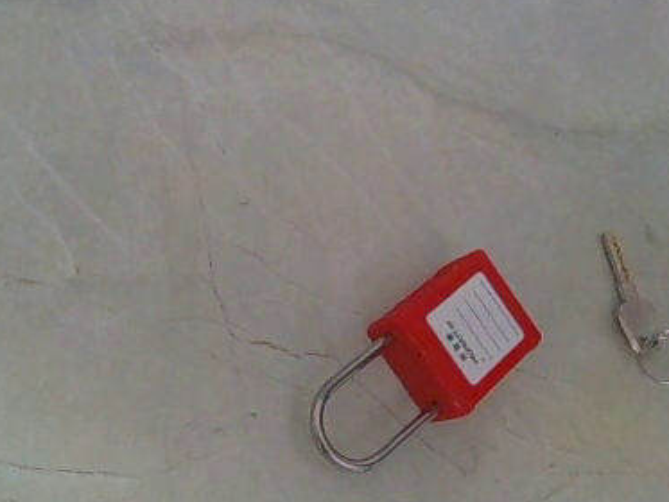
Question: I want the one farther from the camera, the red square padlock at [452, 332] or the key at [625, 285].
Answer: The key

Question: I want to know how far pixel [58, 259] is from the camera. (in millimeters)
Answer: 194 millimeters

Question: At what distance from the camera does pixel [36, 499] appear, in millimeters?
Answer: 172 millimeters

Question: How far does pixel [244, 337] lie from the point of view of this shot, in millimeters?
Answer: 212 millimeters

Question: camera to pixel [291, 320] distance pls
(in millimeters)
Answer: 220 millimeters

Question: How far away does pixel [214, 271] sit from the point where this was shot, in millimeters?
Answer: 214 millimeters

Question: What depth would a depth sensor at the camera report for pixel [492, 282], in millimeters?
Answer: 236 millimeters

